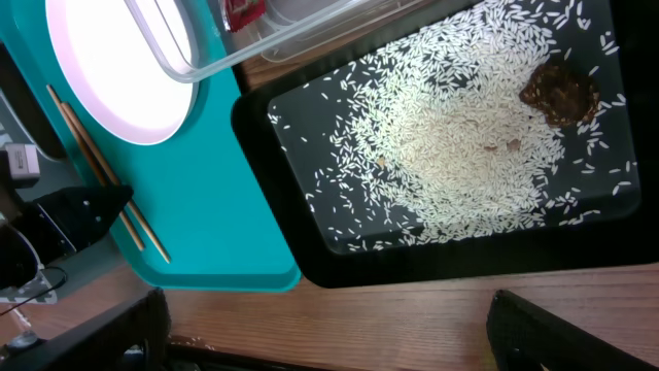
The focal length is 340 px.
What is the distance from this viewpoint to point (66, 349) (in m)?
0.061

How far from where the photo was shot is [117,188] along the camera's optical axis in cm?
40.8

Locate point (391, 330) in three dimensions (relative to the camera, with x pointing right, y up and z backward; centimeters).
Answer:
(6.9, -15.4, -35.2)

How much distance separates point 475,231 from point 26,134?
529mm

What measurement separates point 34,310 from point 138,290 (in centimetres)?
43.7

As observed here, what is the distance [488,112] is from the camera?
0.759 feet

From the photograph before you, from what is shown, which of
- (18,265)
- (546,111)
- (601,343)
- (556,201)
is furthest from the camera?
(18,265)

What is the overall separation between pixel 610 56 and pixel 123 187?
1.577 feet

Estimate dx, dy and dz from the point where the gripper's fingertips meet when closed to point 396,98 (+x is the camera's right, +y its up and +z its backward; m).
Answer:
(0.053, 0.100, -0.158)

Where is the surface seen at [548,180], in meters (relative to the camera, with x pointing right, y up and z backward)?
(0.157, 0.002, -0.235)

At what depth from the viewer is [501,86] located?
0.221 meters

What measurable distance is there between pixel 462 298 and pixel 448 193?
0.106 m

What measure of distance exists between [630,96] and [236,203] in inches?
13.27

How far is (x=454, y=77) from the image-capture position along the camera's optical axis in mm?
231

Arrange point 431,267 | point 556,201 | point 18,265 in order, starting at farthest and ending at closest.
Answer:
point 18,265 > point 431,267 > point 556,201

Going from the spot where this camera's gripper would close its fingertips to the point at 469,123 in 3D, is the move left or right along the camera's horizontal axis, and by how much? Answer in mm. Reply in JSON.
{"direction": "right", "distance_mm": 102}

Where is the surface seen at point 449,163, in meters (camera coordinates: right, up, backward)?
(0.094, 0.016, -0.256)

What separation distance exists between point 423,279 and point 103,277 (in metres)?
0.545

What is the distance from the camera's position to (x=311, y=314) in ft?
1.285

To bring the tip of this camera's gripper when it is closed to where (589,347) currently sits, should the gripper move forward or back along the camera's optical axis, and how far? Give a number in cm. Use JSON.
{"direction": "back", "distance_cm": 3.3}

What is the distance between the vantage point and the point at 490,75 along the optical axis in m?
0.222

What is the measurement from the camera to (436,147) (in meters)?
0.255

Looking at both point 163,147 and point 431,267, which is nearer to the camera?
point 431,267

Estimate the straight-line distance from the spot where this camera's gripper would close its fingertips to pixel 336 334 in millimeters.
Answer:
327

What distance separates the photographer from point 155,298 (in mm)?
90

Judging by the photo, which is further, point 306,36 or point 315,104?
point 315,104

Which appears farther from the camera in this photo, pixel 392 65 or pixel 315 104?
pixel 315 104
